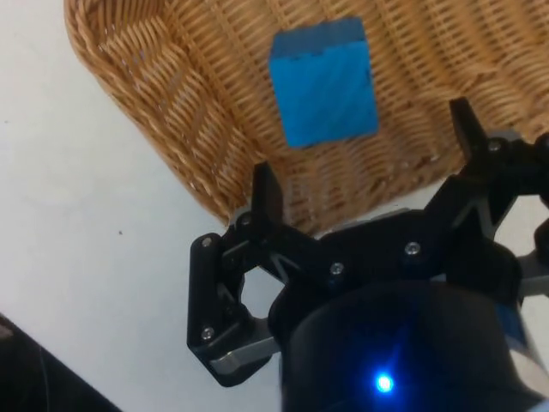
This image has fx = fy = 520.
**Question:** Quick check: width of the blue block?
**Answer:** 4.9 cm

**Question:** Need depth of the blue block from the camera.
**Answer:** 25.9 cm

